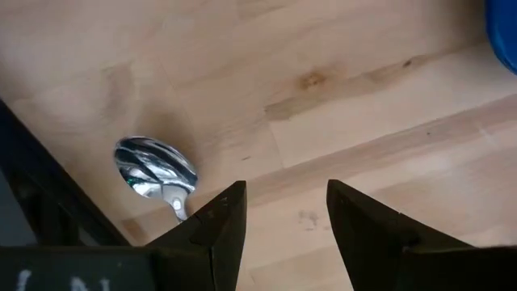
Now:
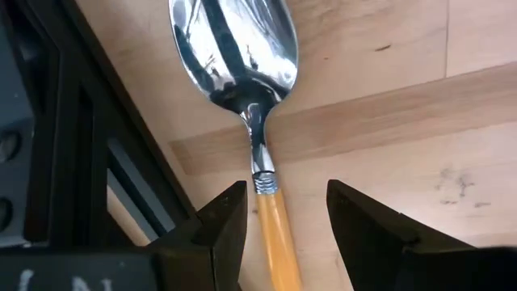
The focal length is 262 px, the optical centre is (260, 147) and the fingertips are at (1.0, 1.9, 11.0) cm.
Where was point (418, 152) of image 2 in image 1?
[281, 206]
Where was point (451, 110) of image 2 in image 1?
[293, 183]
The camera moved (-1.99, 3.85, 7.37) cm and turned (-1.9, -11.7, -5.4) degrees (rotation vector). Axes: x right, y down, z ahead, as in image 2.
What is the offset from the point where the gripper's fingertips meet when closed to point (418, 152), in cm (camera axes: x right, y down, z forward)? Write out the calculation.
In image 1: (281, 206)
Lens distortion: small
Without the rotation = (281, 206) rotated by (1.9, 11.7, 5.4) degrees = (331, 203)
Shift in x = 331 − 418 = -87 px
Pixels from centre = 331 − 260 = 71 px
Depth = (focal length × move right − pixels from centre × move ahead) / shift = (262 × (-1.99) − 71 × 7.37) / (-87) = (-521.38 − 523.27) / (-87) = -1044.65 / (-87) = 12.0 cm
Right of the camera = (x − centre x) × depth / focal length = (418 − 260) × 12.0 / 262 = 7.2 cm
Down from the camera = (y − centre y) × depth / focal length = (152 − 147) × 12.0 / 262 = 0.2 cm
Offset = (right, down, depth) − fingertips = (7.2, 0.2, 12.0) − (1.0, 1.9, 11.0) = (6.2, -1.7, 1.0) cm
Is that point where the fingertips would close? no
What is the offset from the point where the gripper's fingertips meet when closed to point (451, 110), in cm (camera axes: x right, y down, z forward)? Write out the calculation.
In image 1: (293, 183)
Lens distortion: small
Without the rotation = (293, 183) rotated by (1.9, 11.7, 5.4) degrees = (346, 181)
Shift in x = 346 − 451 = -105 px
Pixels from centre = 346 − 260 = 86 px
Depth = (focal length × move right − pixels from centre × move ahead) / shift = (262 × (-1.99) − 86 × 7.37) / (-105) = (-521.38 − 633.82) / (-105) = -1155.2 / (-105) = 11.0 cm
Right of the camera ≈ 8.2 cm
Down from the camera ≈ -1.6 cm
Offset = (right, down, depth) − fingertips = (8.2, -1.6, 11.0) − (1.0, 1.9, 11.0) = (7.2, -3.5, 0.0) cm
Is that point where the fingertips would close? no
